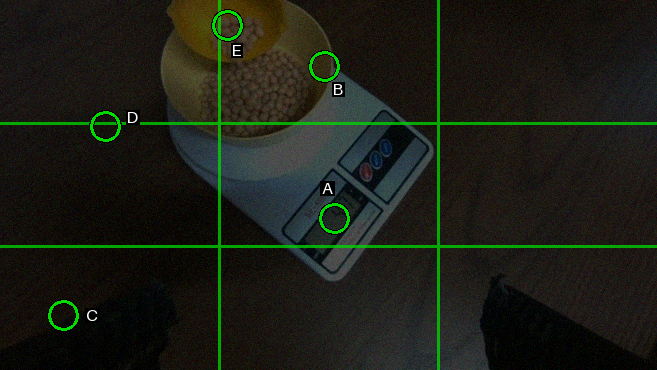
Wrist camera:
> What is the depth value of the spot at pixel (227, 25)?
0.255 metres.
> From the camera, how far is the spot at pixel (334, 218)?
0.271 metres.
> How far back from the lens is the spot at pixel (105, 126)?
0.302 metres.
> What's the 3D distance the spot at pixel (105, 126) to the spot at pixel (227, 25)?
0.152 metres.
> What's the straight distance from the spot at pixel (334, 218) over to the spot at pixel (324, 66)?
0.118 metres.
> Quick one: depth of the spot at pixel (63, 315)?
0.256 metres.
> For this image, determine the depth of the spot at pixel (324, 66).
0.248 metres.
